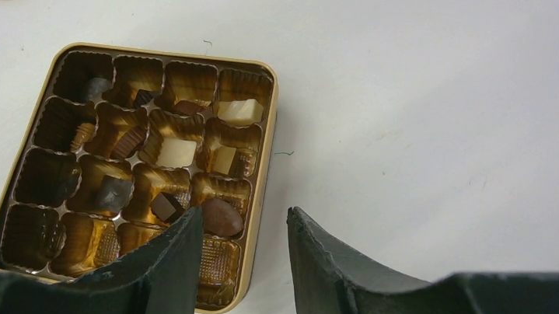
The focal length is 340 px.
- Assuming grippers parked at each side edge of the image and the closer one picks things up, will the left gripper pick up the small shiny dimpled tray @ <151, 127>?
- Yes.
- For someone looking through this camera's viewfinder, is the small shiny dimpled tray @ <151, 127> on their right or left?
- Left.
